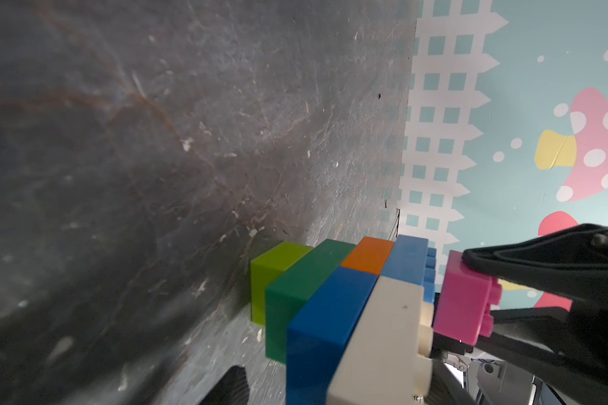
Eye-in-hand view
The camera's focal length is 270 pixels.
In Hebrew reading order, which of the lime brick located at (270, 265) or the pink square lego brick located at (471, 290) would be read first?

The pink square lego brick.

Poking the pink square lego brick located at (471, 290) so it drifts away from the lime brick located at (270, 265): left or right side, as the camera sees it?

Left.

